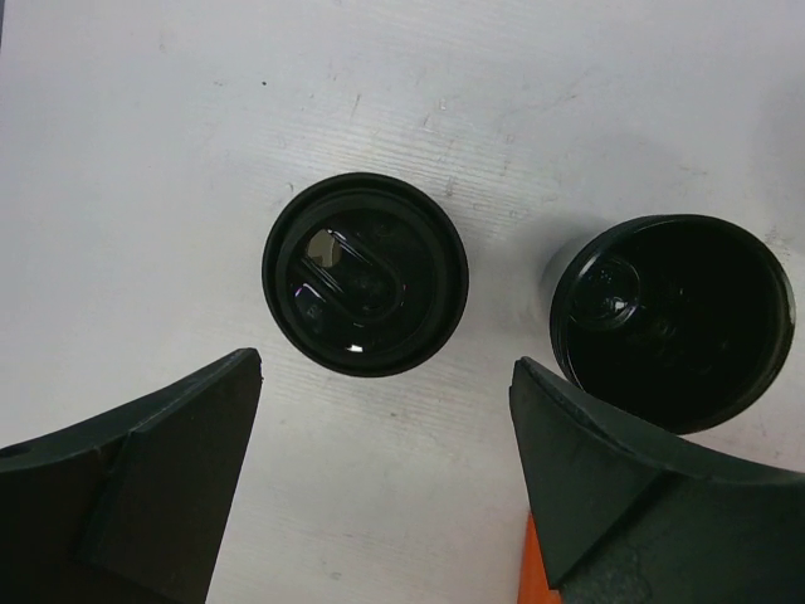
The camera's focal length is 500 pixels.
If I exchange the positions of the round black plastic lid at (367, 273) and the lidless black cup at (672, 307), which way does the round black plastic lid at (367, 273) travel in this photo, left or right?
A. left
B. right
Answer:
B. right
In a top-bottom mirrored copy of this photo, which side shows the lidless black cup at (672, 307), right or left?
A. right
B. left
Answer:
A. right
